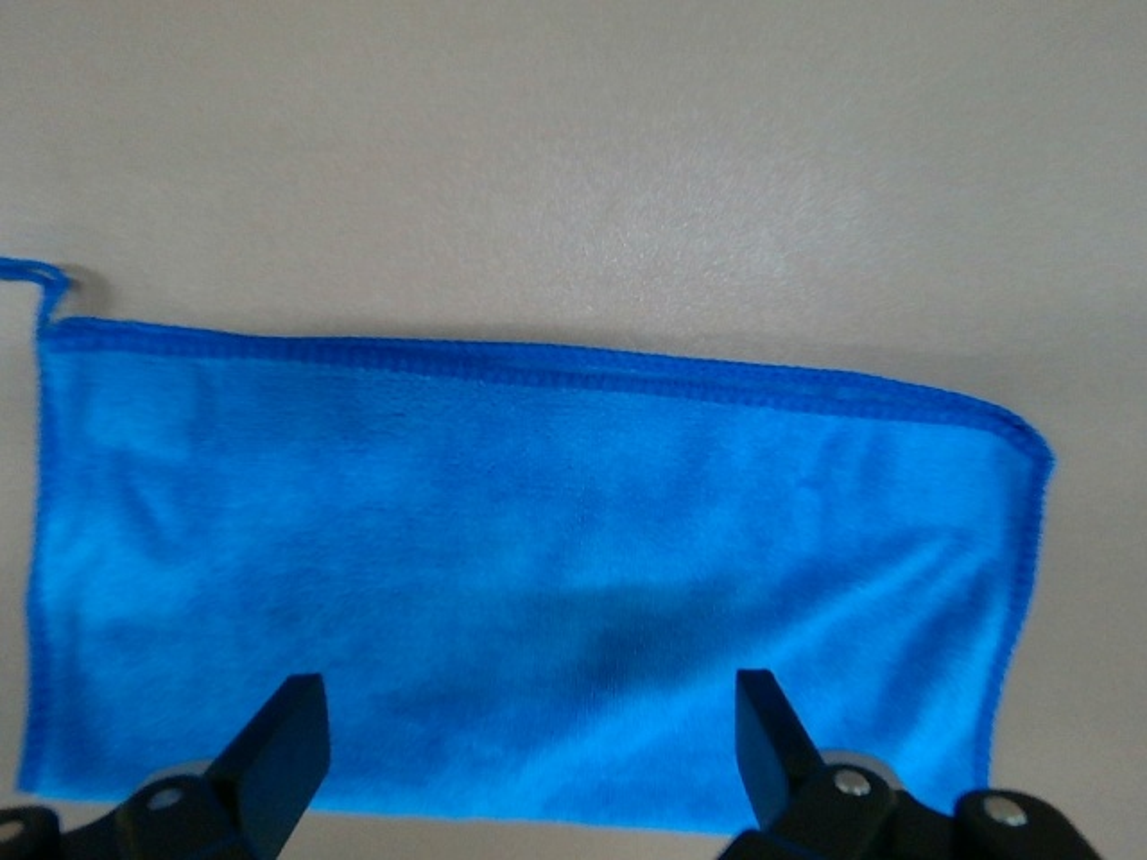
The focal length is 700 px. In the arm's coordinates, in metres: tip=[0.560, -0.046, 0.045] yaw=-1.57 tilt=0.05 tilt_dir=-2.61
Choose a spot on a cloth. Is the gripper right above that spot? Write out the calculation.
Cloth: pixel (527, 550)
Where the gripper would land: (536, 607)
Error right in the image ≈ -0.002 m
Error up in the image ≈ 0.018 m
Image right, in the arm's axes = (cos(yaw), sin(yaw)) = (cos(-1.57), sin(-1.57)) = (0.001, -1.000)
Image up, in the arm's axes = (-sin(yaw), cos(yaw)) = (1.000, 0.001)
Move = error right * image right + error up * image up = -0.002 * (0.001, -1.000) + 0.018 * (1.000, 0.001) = (0.018, 0.002) m
Goal = tip + move = (0.560, -0.046) + (0.018, 0.002) = (0.578, -0.044) m
Distance to move = sqrt(0.018^2 + 0.002^2) = 0.018 m
Lined up (within 0.02 m)? 0.018 < 0.02, so yes
